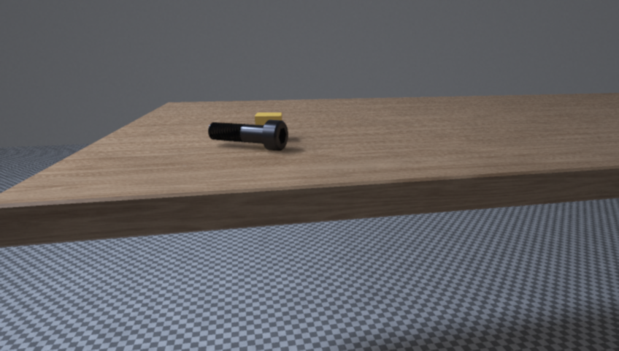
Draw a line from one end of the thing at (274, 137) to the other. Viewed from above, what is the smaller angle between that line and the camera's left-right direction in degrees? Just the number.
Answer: 22
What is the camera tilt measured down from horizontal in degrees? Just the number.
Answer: 16
